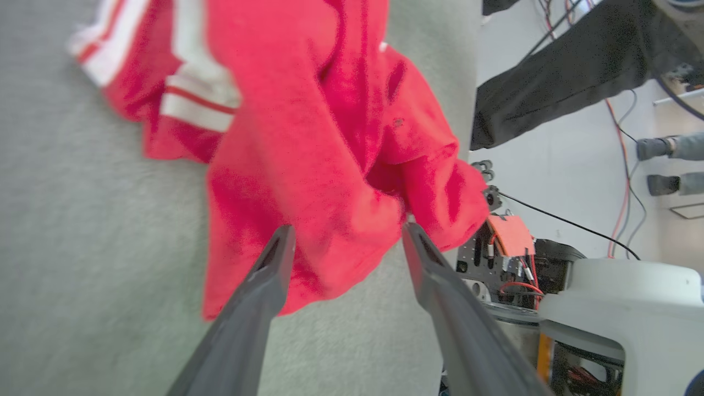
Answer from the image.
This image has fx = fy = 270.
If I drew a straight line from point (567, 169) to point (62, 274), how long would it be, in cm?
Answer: 160.1 cm
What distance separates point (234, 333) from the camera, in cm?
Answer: 6.2 cm
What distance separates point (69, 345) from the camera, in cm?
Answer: 10.3 cm
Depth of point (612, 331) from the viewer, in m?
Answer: 0.252 m
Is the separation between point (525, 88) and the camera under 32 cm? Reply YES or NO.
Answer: NO
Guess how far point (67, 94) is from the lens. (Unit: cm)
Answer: 11.1 cm
